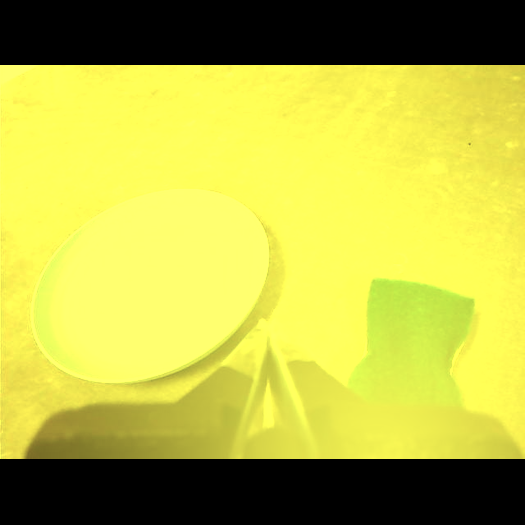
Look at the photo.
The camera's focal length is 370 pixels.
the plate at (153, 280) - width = 19 cm
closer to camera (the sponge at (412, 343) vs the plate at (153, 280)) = the sponge
